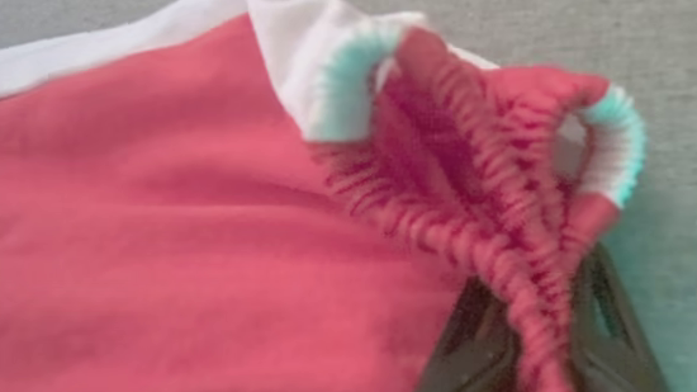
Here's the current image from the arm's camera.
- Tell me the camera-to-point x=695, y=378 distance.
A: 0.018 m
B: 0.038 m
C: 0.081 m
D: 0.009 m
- C
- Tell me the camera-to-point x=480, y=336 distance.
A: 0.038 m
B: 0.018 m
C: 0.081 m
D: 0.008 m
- C
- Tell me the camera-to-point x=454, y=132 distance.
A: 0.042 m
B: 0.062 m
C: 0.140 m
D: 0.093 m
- D
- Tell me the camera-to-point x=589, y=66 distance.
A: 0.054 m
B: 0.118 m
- B
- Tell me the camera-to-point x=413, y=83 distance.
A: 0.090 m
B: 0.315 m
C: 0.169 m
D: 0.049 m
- A
